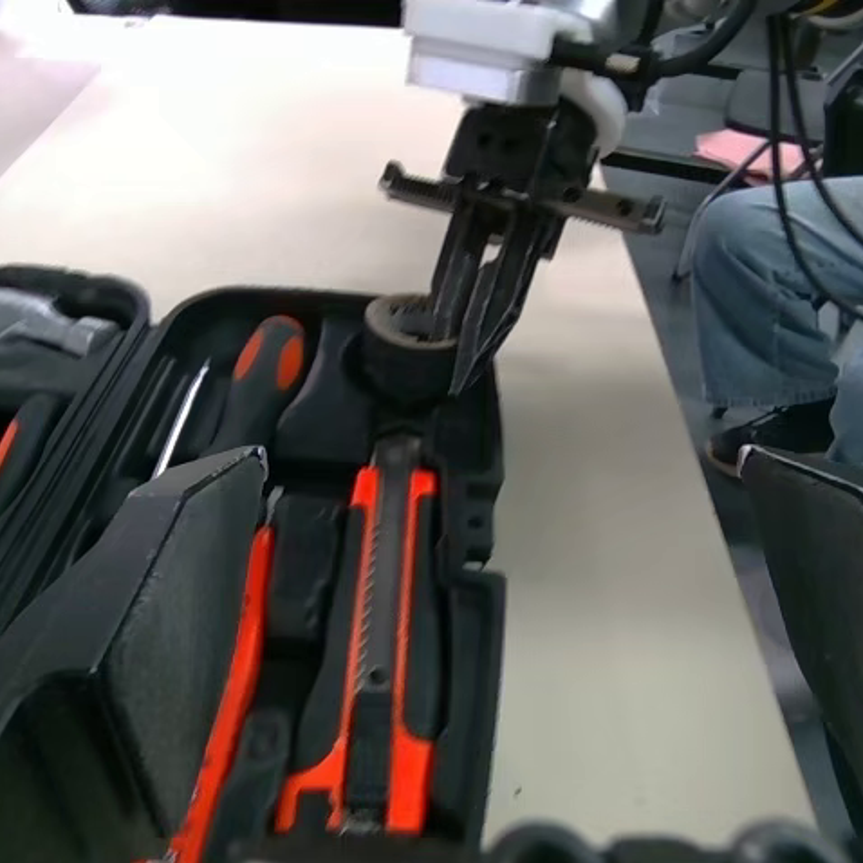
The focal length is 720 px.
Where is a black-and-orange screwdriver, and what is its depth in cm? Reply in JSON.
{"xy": [369, 721], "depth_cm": 19.7}
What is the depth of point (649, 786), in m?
0.202
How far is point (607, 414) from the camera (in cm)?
31.1
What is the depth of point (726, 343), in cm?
109.3
